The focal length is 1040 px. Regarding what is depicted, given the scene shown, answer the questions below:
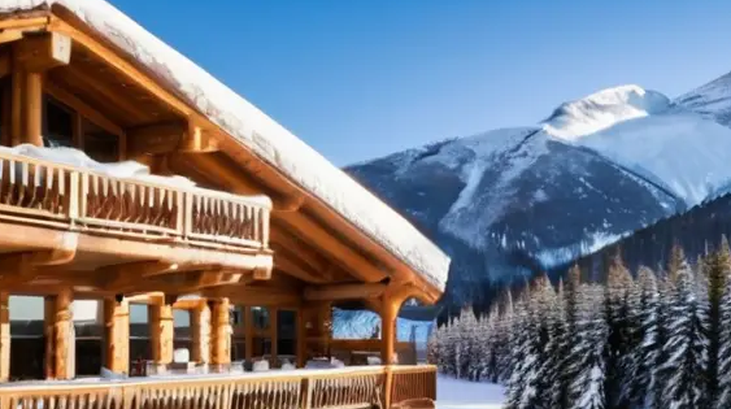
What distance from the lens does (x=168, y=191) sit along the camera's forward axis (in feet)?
54.0

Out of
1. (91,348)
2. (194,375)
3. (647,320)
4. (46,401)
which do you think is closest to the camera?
(46,401)

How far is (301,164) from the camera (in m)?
19.4

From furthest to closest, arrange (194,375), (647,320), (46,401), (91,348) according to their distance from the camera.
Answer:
(647,320) → (91,348) → (194,375) → (46,401)

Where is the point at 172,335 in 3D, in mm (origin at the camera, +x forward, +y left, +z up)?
(22040, 4099, -2782)

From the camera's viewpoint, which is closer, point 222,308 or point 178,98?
point 178,98

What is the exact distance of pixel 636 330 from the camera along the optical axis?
63185 millimetres

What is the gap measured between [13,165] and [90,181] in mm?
1446

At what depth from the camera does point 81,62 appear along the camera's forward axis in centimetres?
1738

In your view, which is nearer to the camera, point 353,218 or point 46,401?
point 46,401

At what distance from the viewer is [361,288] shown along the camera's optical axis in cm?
2273

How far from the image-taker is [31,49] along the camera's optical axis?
16.1 metres

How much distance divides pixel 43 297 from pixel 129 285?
2079 mm

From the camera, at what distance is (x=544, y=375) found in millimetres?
65457

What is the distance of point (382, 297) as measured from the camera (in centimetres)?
2255

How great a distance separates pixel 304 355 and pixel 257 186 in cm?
655

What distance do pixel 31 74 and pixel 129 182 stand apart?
2.60 m

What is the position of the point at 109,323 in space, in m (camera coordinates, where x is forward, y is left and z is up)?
(20.07, 4.93, -2.30)

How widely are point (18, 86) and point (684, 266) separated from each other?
165 ft

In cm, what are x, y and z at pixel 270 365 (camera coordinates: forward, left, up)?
(2567, 235, -399)

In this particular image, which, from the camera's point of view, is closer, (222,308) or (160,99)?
(160,99)

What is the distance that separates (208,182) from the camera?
19.7m

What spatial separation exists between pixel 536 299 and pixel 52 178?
6385 centimetres
